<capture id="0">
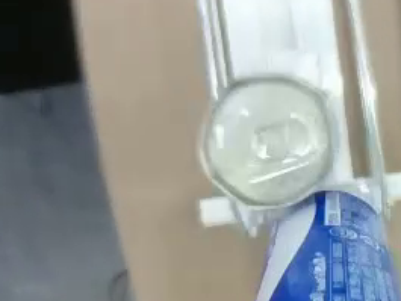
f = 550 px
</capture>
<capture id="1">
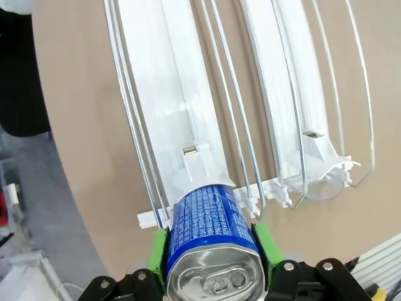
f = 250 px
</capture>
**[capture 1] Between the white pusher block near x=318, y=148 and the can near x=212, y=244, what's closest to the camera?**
can

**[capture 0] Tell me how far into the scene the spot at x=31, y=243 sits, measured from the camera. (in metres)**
1.38

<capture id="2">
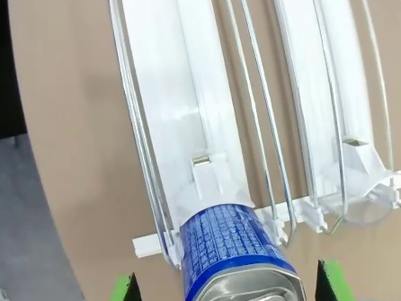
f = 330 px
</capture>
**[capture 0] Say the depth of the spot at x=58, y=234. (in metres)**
1.35

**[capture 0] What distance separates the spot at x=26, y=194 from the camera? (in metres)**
1.36

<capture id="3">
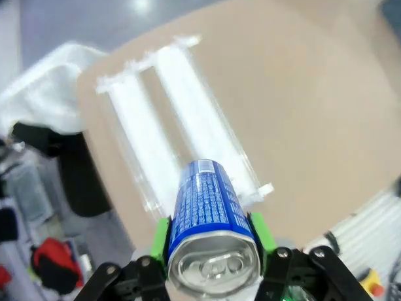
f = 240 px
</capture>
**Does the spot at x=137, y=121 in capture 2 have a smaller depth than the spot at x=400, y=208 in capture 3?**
Yes

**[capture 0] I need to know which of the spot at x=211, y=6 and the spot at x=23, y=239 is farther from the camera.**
spot at x=23, y=239

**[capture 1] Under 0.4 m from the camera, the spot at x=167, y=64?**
Yes

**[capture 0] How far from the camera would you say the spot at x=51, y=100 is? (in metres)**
1.30

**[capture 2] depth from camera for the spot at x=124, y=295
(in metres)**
0.12

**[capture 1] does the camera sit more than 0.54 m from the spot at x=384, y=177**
No

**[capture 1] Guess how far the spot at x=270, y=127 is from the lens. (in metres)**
0.24

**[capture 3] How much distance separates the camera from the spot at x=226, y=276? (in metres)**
0.11

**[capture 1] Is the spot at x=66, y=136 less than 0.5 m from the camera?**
Yes

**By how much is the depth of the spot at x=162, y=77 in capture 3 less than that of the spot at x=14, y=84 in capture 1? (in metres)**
0.15

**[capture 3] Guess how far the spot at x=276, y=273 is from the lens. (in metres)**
0.09

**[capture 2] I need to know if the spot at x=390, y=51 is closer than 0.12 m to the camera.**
No

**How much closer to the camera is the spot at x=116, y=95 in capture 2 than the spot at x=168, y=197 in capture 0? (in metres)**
0.13

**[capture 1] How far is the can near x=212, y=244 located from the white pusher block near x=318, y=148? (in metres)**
0.15

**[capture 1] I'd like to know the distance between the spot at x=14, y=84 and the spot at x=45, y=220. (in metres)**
0.78

